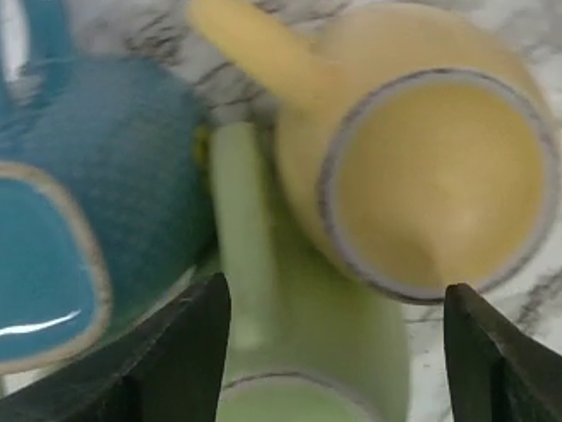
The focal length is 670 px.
sideways offset the handle at pixel [254, 38] vs gripper
Use inches. Return JSON. Use signs: + is right.
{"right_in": -0.8}

Relative to the gripper, is the blue mug on the left? Return JSON.
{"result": true}

Find the depth of the blue mug. Use inches. Return JSON.
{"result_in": 5.8}

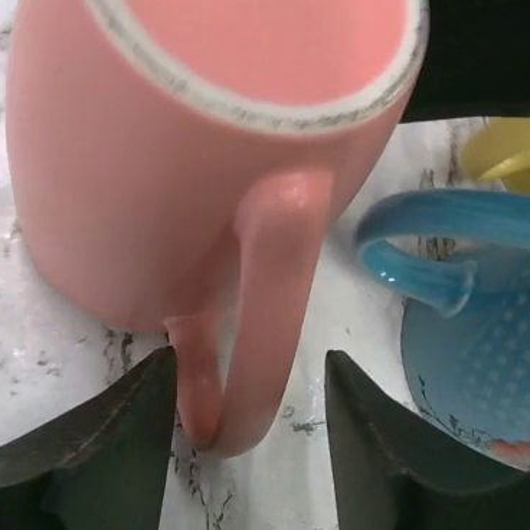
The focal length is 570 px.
sideways offset the pink mug vs gripper
Use inches. Return JSON. Positive means right.
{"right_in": -0.1}

Find the depth of the pink mug. Use inches. Return JSON.
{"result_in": 3.0}

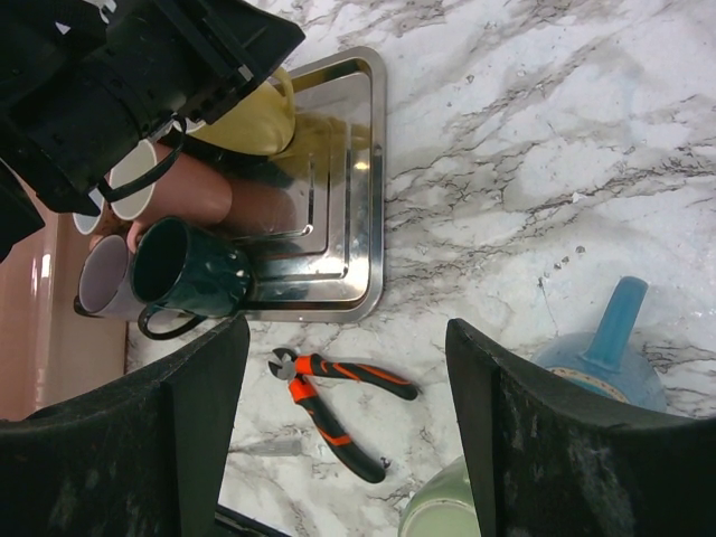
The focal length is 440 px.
sideways offset the metal tray at pixel [317, 254] vs gripper
Use inches. Return JSON. Positive means right.
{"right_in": -1.4}

Find the depth of the metal tray at pixel [317, 254]. Use inches. Return JSON.
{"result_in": 16.8}

